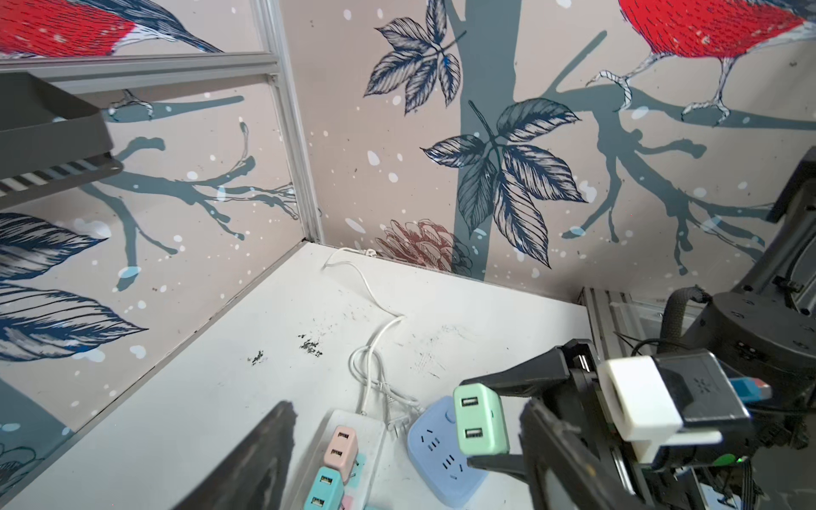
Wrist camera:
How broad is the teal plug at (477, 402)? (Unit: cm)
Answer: Close to 3.5cm.
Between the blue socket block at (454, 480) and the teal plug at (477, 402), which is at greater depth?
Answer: The blue socket block is more distant.
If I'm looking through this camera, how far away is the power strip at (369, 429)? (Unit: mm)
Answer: That's 383mm.
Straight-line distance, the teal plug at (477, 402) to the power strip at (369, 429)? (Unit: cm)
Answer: That's roughly 24.1cm.
